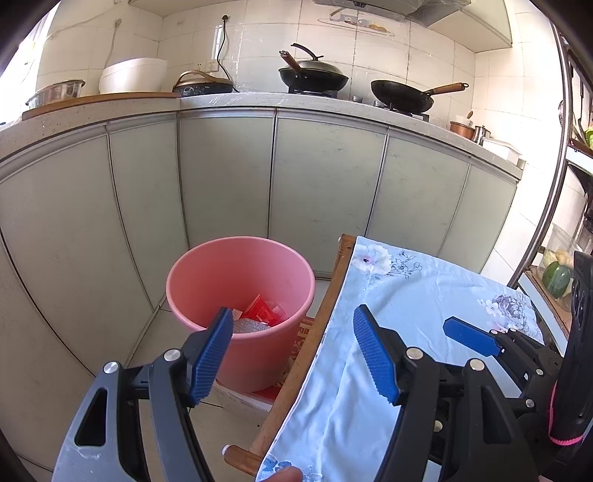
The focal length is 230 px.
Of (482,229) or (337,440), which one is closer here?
(337,440)

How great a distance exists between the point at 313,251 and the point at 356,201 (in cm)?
27.8

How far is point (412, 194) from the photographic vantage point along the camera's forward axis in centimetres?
79.1

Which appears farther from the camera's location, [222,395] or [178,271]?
[222,395]

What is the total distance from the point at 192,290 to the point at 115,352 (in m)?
0.458

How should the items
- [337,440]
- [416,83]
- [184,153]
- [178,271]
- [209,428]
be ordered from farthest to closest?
[416,83], [184,153], [209,428], [178,271], [337,440]

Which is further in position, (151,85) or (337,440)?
(151,85)

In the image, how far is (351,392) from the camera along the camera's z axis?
0.202m

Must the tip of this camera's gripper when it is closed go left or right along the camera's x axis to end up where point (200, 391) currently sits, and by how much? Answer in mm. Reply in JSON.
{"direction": "left", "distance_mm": 34}

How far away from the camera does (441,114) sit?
1.023 meters

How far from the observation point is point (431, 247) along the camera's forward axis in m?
0.913

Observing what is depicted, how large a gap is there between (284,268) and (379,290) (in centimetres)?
17.2

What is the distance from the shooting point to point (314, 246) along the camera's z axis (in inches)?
37.53

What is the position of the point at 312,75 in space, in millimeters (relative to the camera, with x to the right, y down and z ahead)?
(73, -724, 733)

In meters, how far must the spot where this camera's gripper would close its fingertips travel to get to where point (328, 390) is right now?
0.136

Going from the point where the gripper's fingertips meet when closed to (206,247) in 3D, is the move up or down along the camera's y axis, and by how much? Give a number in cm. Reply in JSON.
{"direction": "up", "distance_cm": 4.2}

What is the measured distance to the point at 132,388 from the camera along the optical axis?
0.190 feet

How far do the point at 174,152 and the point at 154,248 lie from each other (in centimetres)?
37.1

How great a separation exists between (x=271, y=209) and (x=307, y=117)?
37.6 cm

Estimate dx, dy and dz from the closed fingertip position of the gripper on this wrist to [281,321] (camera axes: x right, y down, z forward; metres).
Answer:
(-0.026, 0.101, 0.298)

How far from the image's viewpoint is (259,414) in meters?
0.422

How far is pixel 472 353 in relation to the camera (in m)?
0.238

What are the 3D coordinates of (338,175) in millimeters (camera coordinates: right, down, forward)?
(157, -273, 785)

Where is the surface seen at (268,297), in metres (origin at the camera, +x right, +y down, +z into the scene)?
(-0.056, 0.096, 0.464)

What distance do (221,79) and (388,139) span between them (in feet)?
2.428

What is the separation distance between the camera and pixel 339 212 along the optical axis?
33.91 inches

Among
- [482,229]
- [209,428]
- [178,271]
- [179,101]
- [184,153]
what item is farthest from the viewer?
[482,229]
